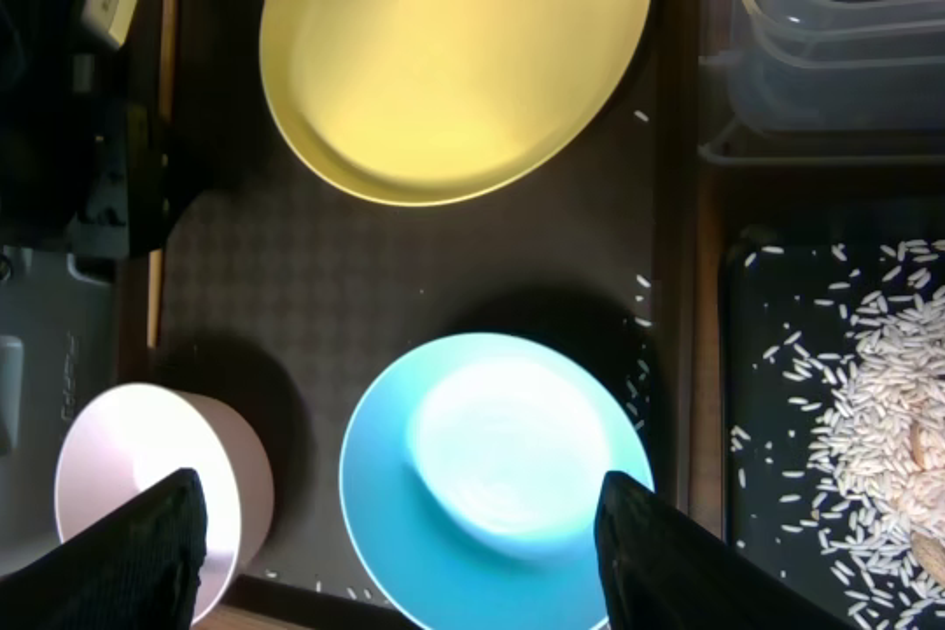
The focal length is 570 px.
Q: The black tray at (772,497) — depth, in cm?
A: 21.7 centimetres.
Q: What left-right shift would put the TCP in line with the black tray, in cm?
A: My estimate is 14.6 centimetres to the right.
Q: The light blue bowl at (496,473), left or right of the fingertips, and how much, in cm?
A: Looks like 4.5 centimetres to the right.
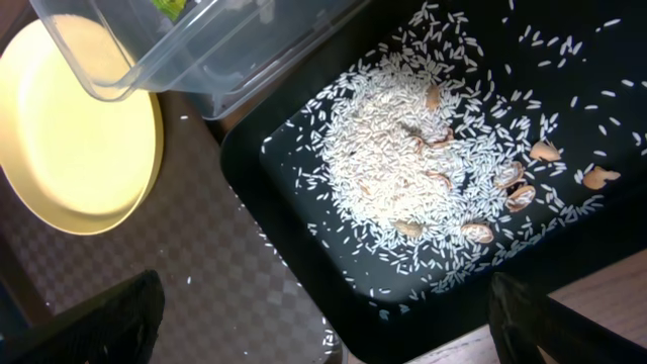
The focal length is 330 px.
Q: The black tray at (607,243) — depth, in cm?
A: 17.8 centimetres.
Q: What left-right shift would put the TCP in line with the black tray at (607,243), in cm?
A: My estimate is 15.7 centimetres to the right.
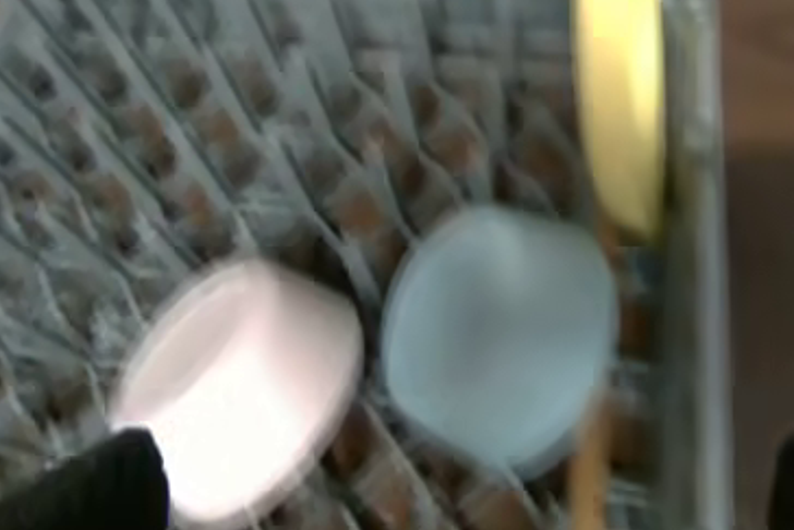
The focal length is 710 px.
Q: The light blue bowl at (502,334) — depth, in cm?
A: 30.5 centimetres.
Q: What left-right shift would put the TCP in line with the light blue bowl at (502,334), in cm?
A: My estimate is 1.9 centimetres to the right.
